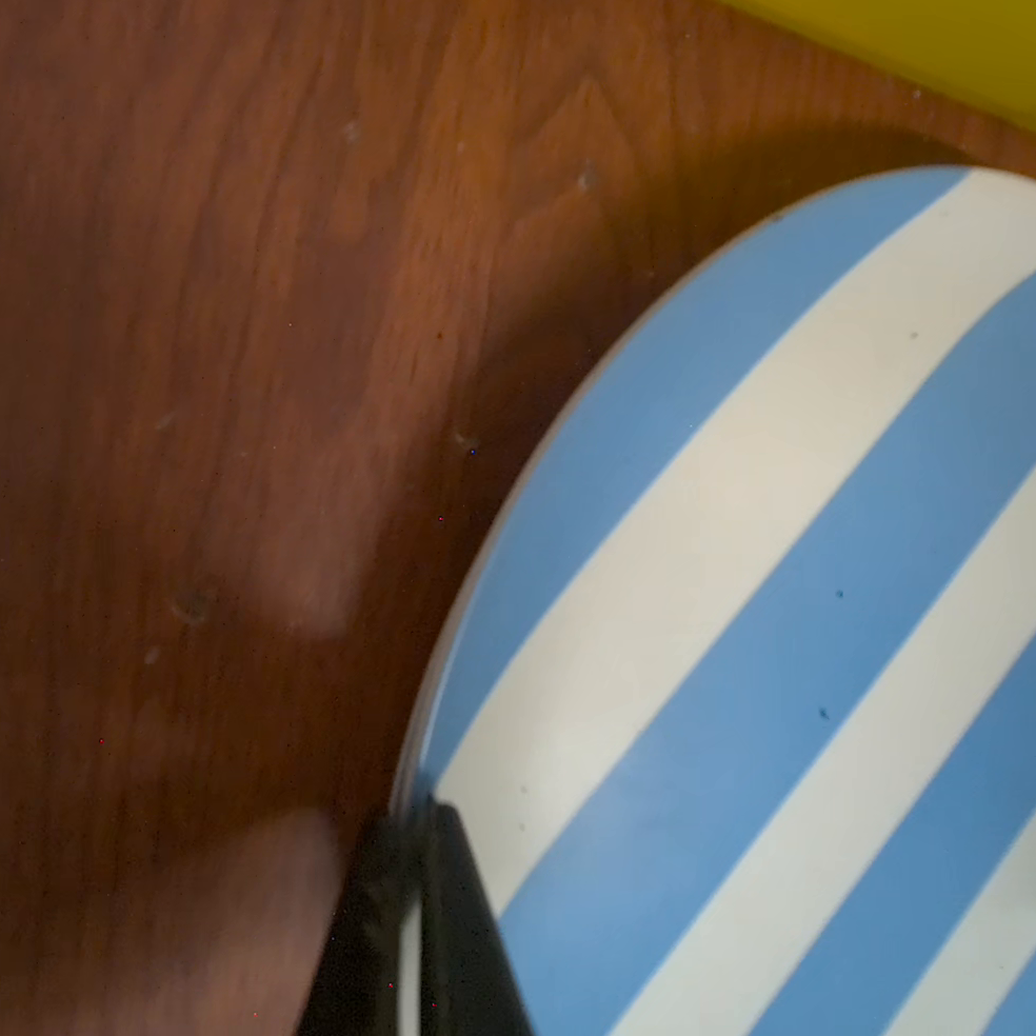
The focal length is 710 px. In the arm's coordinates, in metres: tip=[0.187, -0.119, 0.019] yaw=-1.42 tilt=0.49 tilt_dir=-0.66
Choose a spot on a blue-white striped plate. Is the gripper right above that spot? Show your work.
Blue-white striped plate: at (827, 680)
Where the gripper would land: (374, 786)
Gap right in the picture ≈ 0.083 m
Gap up in the picture ≈ 0.005 m
Picture right, in the arm's axes = (cos(yaw), sin(yaw)) = (cos(-1.42), sin(-1.42)) = (0.150, -0.989)
Picture up, in the arm's axes = (-sin(yaw), cos(yaw)) = (0.989, 0.150)
Move = gap right * picture right + gap up * picture up = 0.083 * (0.150, -0.989) + 0.005 * (0.989, 0.150) = (0.017, -0.081) m
Target = tip + move = (0.187, -0.119) + (0.017, -0.081) = (0.204, -0.200) m
Length of the move = sqrt(0.017^2 + (-0.081)^2) = 0.083 m
Lined up (within 0.02 m)? 0.083 >= 0.02, so no
